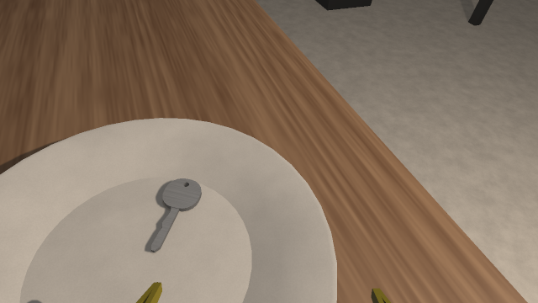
The left/right gap between the gripper fingers and the key near [176, 203] measures 6.2 cm left.
In the camera picture, the vertical way to aim at pixel [27, 49] is up.
Centering the claw on pixel [239, 110] means moving it 2.9 cm left and 4.2 cm up.
For the fingertips to be even with the plate near [118, 209], the arm must advance 7.7 cm.
Laterally, the plate near [118, 209] lies away from the gripper tips by 10.0 cm left.
The Euclidean distance from the gripper fingertips to pixel [266, 241] is 6.4 cm.
In the pointing direction, the distance still to close between the jaws and the key near [176, 203] is 8.2 cm.
